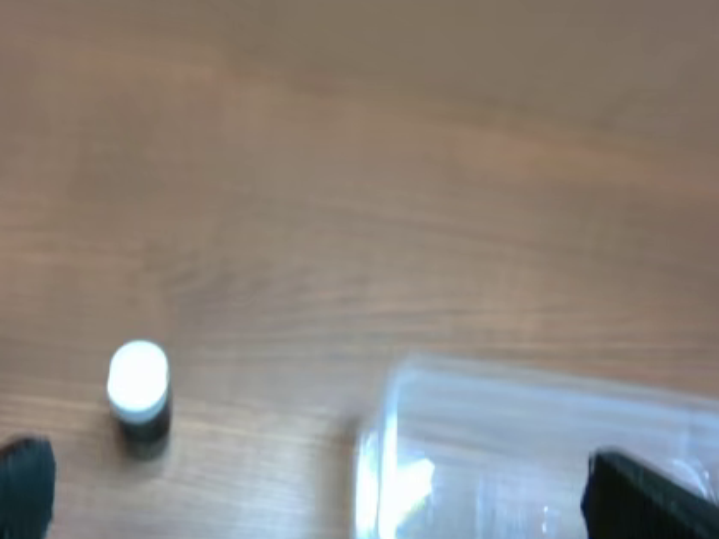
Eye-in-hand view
Estimate the distance from the camera to pixel column 610, row 35.
=> Pixel column 610, row 35 sits 547 millimetres from the camera.
How much more distant than pixel column 163, row 420 is pixel column 194, row 399?
=> Relative to the camera, pixel column 194, row 399 is deeper than pixel column 163, row 420 by 63 millimetres.
Tell which is farther away: pixel column 202, row 101 or pixel column 687, row 175.
=> Of pixel column 202, row 101 and pixel column 687, row 175, the one sitting further away is pixel column 687, row 175.
Estimate the distance from the camera to pixel column 594, row 409.
=> From where the picture was taken, pixel column 594, row 409 is about 483 millimetres away.
Distance of pixel column 459, row 28 from the lens?
=> Looking through the camera, pixel column 459, row 28 is about 539 millimetres away.
Distance from pixel column 610, row 35 to pixel column 459, row 28?
=> The distance from pixel column 459, row 28 to pixel column 610, row 35 is 144 millimetres.
Give me the direct distance from pixel column 202, row 101 to pixel column 594, row 409.
=> Between pixel column 202, row 101 and pixel column 594, row 409, the distance is 459 millimetres.
